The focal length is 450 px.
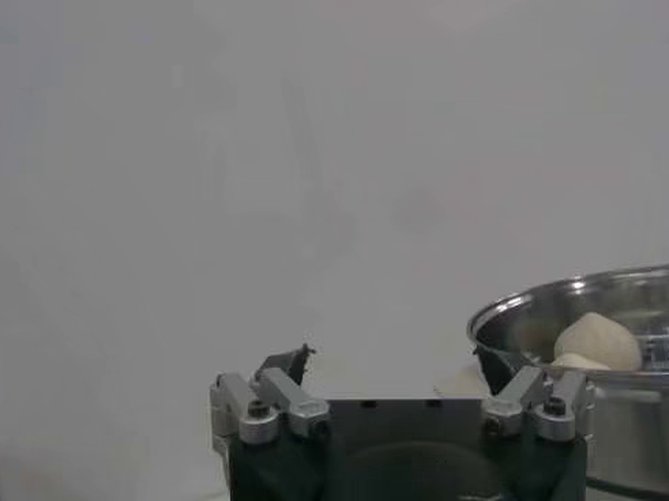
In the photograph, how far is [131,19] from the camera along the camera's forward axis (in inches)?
23.47

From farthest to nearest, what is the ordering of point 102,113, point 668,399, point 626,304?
point 102,113 > point 626,304 > point 668,399

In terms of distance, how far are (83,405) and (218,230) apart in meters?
0.307

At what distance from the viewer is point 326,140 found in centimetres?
63.0

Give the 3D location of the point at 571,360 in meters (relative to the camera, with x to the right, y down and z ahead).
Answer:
(0.186, 0.086, 0.335)

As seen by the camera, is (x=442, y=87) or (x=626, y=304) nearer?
(x=626, y=304)

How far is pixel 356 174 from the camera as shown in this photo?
25.13 inches

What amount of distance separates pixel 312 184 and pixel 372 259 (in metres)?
0.137

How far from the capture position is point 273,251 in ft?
2.107

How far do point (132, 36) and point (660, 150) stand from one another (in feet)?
2.554

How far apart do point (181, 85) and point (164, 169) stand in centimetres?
11.4

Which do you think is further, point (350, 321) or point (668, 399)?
point (350, 321)

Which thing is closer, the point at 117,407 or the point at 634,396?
the point at 634,396

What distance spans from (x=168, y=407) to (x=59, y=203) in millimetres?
315

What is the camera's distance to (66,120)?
605 mm

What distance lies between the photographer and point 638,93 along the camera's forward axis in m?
0.643

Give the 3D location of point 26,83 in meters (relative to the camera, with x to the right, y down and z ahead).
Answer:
(-0.388, -0.211, 0.597)

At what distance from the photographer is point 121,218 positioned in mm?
623

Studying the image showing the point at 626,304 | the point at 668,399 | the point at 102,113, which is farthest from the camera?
the point at 102,113

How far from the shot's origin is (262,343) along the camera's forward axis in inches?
25.83

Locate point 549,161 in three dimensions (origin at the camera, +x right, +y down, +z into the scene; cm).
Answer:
(32.6, -13.5, 65.3)

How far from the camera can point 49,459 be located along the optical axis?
65.1 centimetres

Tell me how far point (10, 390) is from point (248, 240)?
0.377m
